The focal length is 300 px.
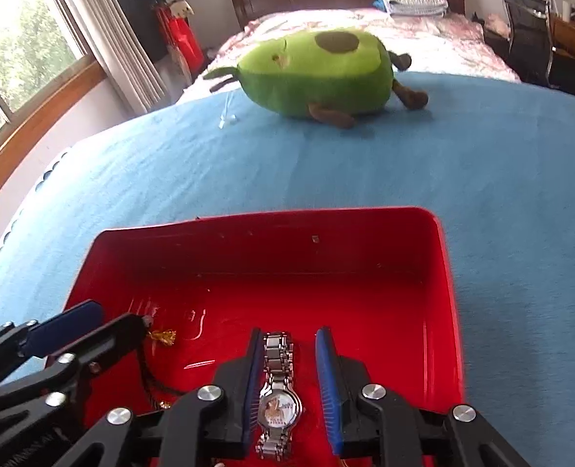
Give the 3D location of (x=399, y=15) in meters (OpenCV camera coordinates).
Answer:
(0.695, -1.408, 1.435)

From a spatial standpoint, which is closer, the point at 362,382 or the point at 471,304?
the point at 362,382

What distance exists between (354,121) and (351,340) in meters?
0.222

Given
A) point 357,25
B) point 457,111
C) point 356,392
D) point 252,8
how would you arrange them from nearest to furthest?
point 356,392, point 457,111, point 357,25, point 252,8

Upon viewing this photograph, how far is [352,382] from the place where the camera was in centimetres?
7.9

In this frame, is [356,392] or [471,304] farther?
[471,304]

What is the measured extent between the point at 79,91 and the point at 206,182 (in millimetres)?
1605

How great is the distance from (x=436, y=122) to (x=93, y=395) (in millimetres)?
419

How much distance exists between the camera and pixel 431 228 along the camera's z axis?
0.144m

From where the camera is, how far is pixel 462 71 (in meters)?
0.990

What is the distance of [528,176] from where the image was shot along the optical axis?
0.213 meters

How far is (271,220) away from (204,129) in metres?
0.285

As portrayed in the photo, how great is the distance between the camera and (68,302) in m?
0.172

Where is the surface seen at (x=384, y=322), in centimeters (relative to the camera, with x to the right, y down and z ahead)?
(6.3, 5.6, 17.9)

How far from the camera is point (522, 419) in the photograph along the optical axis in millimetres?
111

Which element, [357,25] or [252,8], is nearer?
[357,25]

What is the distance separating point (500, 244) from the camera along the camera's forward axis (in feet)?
0.607

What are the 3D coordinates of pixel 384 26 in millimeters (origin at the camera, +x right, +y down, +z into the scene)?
(585, -1294, 1453)

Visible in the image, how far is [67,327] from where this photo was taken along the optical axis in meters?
0.130

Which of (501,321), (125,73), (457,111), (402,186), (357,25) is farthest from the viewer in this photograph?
(357,25)

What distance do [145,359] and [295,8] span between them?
8.183ft

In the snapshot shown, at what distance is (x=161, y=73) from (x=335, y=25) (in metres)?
1.182

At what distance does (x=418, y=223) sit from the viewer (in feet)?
0.487
